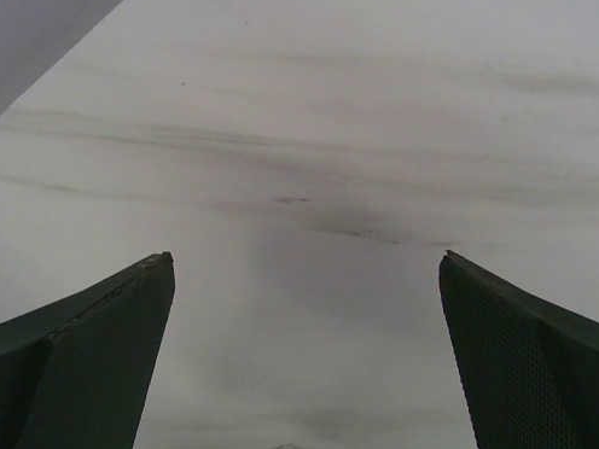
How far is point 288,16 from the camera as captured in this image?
0.278 m

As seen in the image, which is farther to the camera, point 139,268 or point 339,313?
point 339,313

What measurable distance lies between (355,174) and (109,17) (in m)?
0.183

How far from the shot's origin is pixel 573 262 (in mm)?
213

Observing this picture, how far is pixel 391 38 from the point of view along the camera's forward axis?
269 mm

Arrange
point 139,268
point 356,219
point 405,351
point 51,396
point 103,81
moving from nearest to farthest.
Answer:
point 51,396
point 139,268
point 405,351
point 356,219
point 103,81

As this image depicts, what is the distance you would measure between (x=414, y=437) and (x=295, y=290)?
7.7 centimetres

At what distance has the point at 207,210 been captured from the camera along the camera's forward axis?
9.10 inches

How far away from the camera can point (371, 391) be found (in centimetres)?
19.7

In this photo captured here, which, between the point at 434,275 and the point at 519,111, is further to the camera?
the point at 519,111

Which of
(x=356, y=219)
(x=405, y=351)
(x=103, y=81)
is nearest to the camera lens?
(x=405, y=351)

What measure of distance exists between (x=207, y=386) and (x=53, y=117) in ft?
0.551

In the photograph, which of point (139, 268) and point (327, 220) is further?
point (327, 220)

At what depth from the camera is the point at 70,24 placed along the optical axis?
11.41 inches

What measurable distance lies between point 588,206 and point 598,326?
0.158 metres

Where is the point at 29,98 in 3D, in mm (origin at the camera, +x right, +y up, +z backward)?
(-151, 71, -261)

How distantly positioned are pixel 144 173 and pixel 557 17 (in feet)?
0.824

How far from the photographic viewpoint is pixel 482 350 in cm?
11.5

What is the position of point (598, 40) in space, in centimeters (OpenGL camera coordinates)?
(17.1, 10.5, -26.1)

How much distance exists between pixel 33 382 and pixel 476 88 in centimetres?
24.4

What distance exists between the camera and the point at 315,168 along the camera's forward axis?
0.238 meters

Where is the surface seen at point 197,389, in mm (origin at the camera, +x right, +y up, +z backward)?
(-42, -68, -200)

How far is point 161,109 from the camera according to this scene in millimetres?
256
